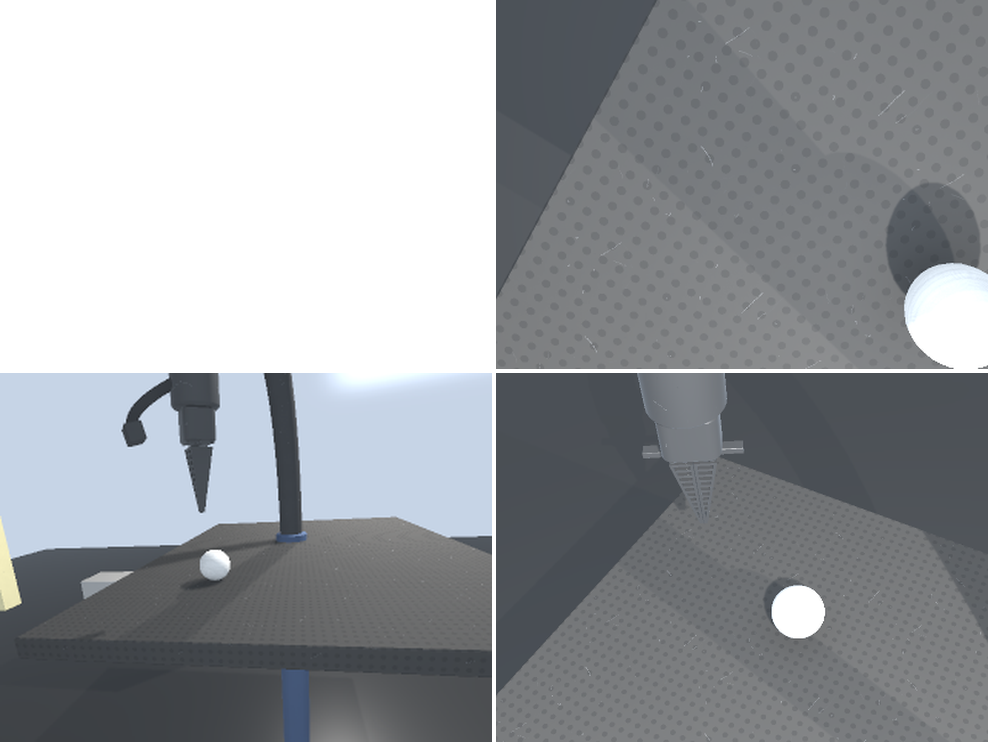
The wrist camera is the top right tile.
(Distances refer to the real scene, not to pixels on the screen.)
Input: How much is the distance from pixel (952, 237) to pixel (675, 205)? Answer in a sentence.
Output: Pixel (952, 237) and pixel (675, 205) are 0.173 metres apart.
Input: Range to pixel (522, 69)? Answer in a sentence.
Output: Pixel (522, 69) lies at roughly 1.079 metres from the camera.
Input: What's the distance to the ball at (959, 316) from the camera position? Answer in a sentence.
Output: The estimated depth of the ball at (959, 316) from the camera is 0.183 metres.
